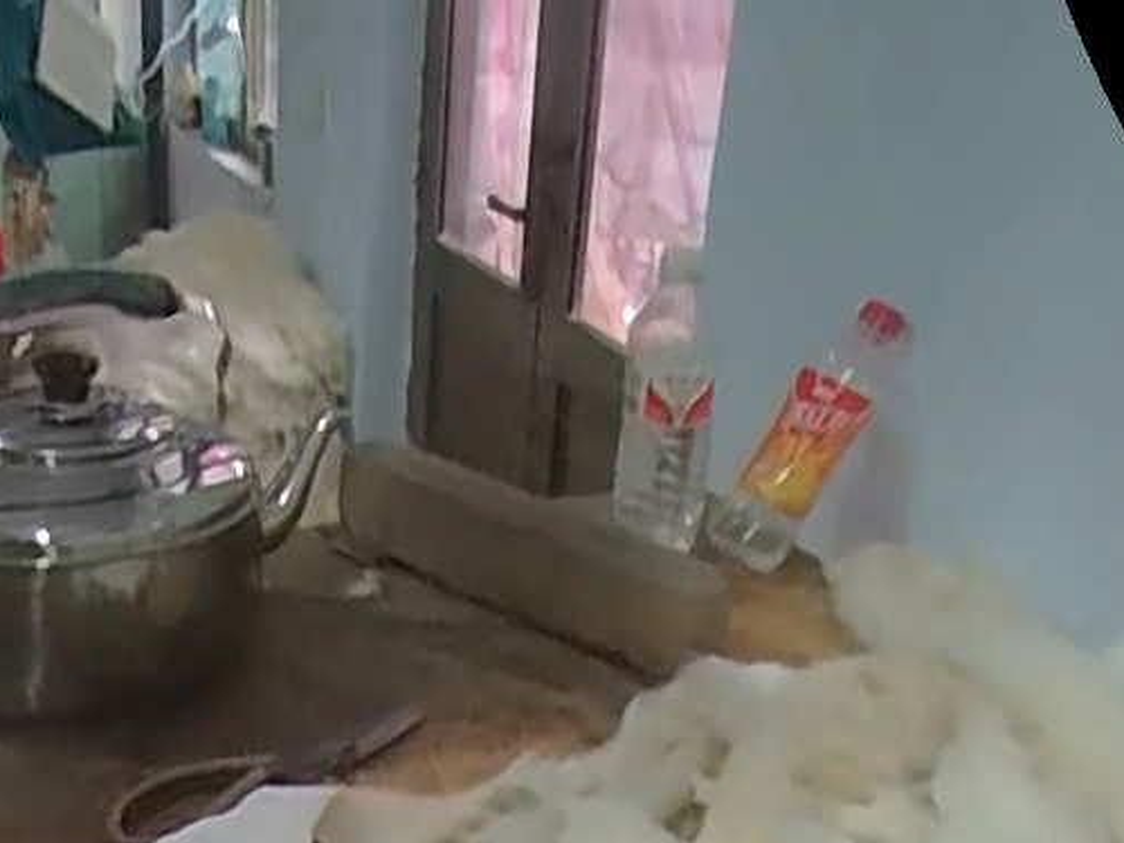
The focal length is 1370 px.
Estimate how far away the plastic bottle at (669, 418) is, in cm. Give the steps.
Opposite edges: (685, 246), (655, 543)
Physical size: about 21.9 cm
Apparent size = sqrt((685 - 655)^2 + (543 - 246)^2) = 299 px
Distance from the camera = focal length * physical size / apparent size = 1370 * 21.9 / 299 = 100.3 cm
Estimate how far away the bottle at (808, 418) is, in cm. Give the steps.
Opposite edges: (902, 312), (750, 568)
Physical size: about 22.0 cm
Apparent size = sqrt((902 - 750)^2 + (568 - 312)^2) = 298 px
Distance from the camera = focal length * physical size / apparent size = 1370 * 22.0 / 298 = 101.1 cm
